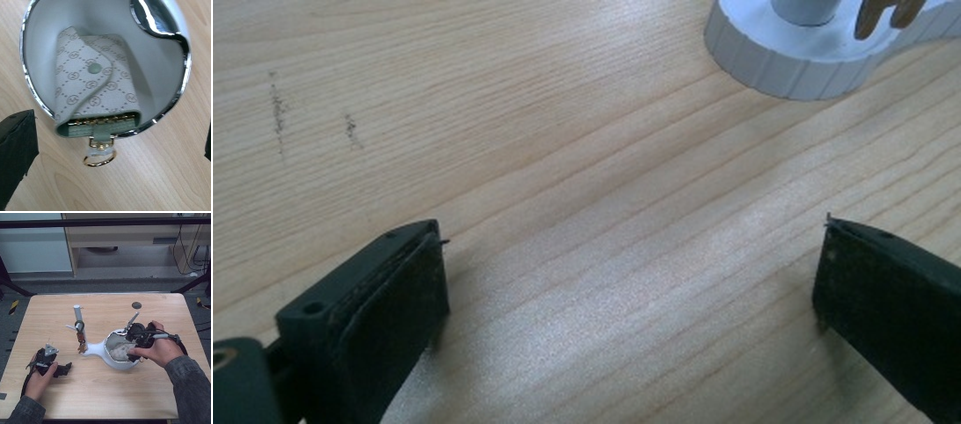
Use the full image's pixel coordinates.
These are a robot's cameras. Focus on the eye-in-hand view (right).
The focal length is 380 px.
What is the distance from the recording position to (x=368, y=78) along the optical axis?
0.428 ft

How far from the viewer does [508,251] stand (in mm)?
102

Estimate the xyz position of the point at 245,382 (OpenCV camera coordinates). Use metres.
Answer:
(-0.043, 0.021, 0.047)

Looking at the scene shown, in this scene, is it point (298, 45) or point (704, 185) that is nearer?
point (704, 185)

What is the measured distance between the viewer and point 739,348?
0.295ft

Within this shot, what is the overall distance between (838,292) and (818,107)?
0.234ft

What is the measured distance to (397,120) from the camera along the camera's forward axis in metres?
0.122

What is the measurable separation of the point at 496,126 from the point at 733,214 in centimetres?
7.6

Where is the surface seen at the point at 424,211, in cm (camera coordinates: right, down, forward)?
(-4.6, 0.0, 10.7)

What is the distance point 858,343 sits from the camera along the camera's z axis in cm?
7.4

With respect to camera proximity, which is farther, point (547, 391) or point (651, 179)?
point (651, 179)

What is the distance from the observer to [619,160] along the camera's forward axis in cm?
11.4

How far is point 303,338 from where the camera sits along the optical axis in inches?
2.07

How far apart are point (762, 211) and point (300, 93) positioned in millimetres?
152

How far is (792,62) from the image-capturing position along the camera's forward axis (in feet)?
0.374

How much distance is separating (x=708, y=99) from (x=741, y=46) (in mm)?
19

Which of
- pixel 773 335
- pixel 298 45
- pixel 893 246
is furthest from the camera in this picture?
pixel 298 45
